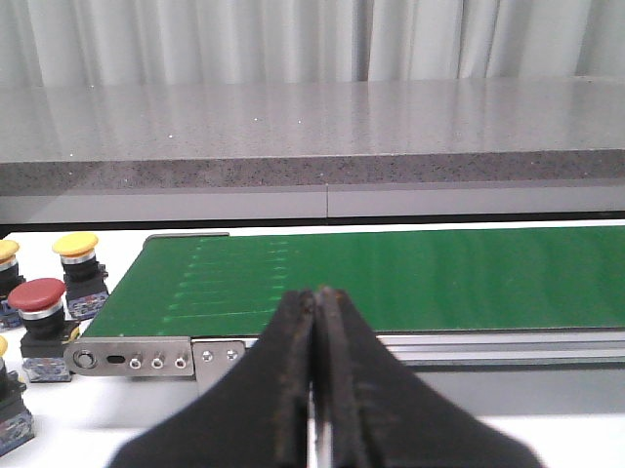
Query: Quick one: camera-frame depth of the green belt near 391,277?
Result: 37.3 cm
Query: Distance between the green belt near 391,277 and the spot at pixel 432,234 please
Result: 8.8 cm
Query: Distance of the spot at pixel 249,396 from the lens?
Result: 7.2 cm
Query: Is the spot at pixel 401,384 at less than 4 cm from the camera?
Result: no
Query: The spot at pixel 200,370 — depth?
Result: 31.3 cm
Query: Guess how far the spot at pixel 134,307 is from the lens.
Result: 34.5 cm
